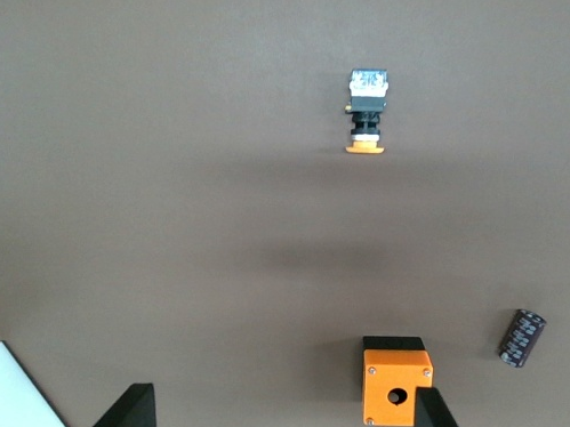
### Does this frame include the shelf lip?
no

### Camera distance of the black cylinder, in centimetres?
47.4 cm

